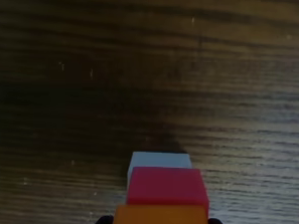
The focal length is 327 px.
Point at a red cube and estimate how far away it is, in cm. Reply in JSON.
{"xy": [167, 188], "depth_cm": 10.6}
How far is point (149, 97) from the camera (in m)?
0.147
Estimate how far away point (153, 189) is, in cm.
10.6
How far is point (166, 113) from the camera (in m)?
0.148
